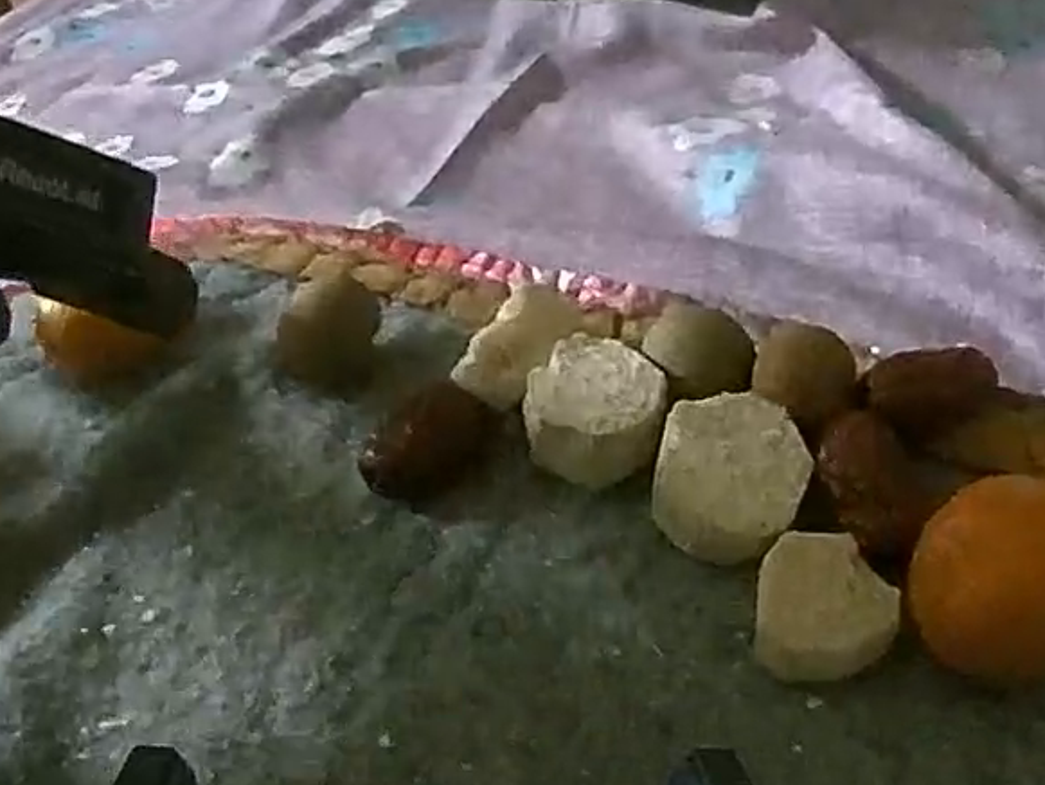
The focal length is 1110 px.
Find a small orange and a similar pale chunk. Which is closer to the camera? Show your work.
Small orange: pixel (1009, 586), depth ≈ 15.4 cm
Similar pale chunk: pixel (729, 472), depth ≈ 19.9 cm
Depths: 15.4 < 19.9
Answer: small orange
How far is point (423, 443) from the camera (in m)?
0.225
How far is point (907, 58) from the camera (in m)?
0.336
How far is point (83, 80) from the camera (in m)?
0.477
